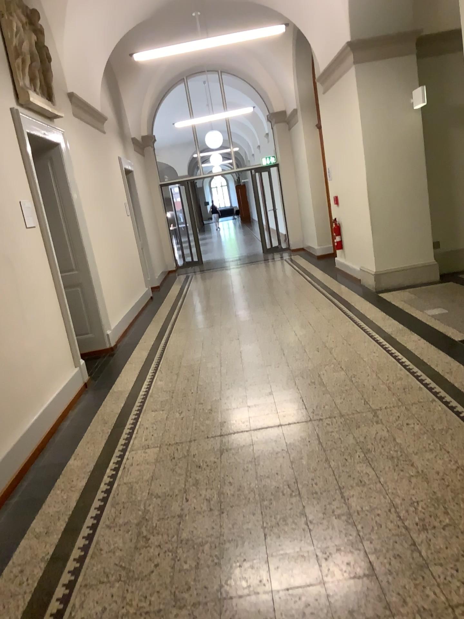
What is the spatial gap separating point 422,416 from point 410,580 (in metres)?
1.38

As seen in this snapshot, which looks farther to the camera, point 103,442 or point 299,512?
point 103,442

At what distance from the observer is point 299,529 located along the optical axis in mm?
2293

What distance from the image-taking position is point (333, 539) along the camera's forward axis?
2193 mm

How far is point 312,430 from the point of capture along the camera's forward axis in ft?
10.5

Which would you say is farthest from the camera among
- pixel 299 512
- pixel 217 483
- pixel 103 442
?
pixel 103 442

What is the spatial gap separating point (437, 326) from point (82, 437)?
3.30 meters

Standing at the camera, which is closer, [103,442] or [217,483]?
[217,483]

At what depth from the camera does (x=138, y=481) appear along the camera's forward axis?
9.66ft

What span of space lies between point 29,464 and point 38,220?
6.59 feet

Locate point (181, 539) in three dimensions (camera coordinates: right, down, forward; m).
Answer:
(-0.24, 1.07, 2.36)

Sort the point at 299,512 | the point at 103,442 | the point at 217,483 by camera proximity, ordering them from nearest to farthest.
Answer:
the point at 299,512
the point at 217,483
the point at 103,442

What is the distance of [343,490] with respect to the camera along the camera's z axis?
2.53m

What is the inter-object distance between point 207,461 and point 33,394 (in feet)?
4.87

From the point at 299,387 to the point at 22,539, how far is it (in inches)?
85.2

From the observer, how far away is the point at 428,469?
8.50 feet

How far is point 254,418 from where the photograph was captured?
11.6 feet

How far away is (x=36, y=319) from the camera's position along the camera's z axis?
400 centimetres

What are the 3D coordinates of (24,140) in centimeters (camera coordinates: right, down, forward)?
(-171, -137, 422)

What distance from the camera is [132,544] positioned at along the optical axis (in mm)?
2391

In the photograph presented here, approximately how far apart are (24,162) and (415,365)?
3.52 meters

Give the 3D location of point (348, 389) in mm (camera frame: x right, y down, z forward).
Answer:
(837, 593, 3734)
